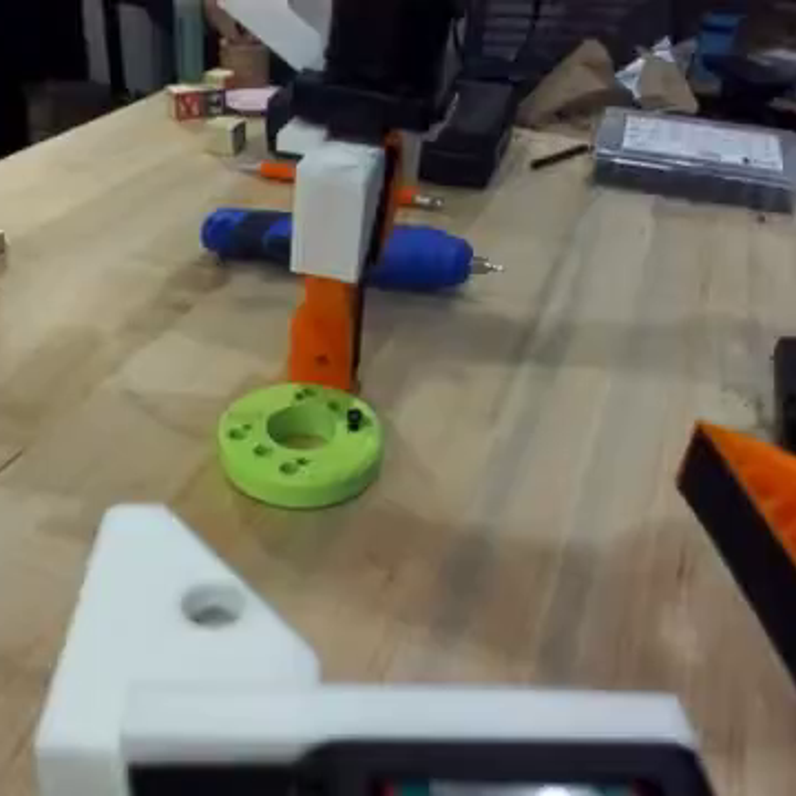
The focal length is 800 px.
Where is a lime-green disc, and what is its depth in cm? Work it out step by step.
Location: (301, 432)
Edge pixels: (220, 445), (381, 445)
Size in pixels = 381 - 220 = 161 px
Physical size ≈ 8.4 cm
Distance = focal length * physical size / size in pixels = 800 * 8.4 / 161 = 41.7 cm
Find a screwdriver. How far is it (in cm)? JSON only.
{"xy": [427, 264], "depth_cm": 57.6}
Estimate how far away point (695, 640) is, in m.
0.36
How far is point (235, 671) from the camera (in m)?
0.12
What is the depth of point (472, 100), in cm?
82.1
